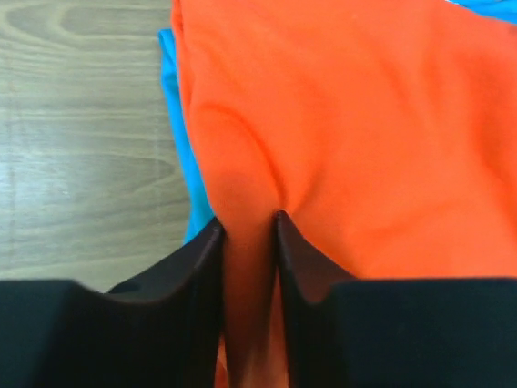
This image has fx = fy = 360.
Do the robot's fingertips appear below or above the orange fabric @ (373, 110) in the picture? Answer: Below.
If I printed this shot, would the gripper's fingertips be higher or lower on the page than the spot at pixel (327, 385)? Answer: Higher.
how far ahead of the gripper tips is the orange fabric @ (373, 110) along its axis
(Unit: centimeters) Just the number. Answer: 6.3
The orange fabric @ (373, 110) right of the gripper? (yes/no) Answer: Yes.
